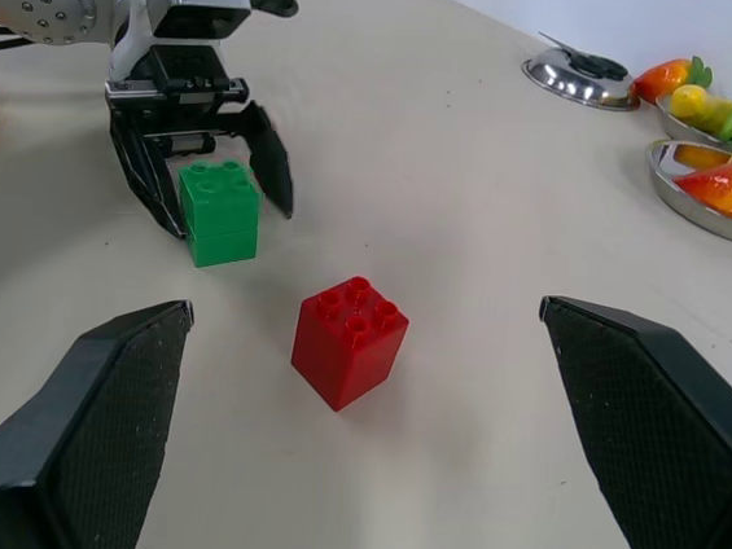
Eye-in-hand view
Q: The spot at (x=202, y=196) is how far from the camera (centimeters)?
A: 22.8 centimeters
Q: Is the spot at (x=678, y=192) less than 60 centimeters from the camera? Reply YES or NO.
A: YES
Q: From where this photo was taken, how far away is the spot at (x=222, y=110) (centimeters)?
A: 29.7 centimeters
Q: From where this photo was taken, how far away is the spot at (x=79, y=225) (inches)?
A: 10.0 inches
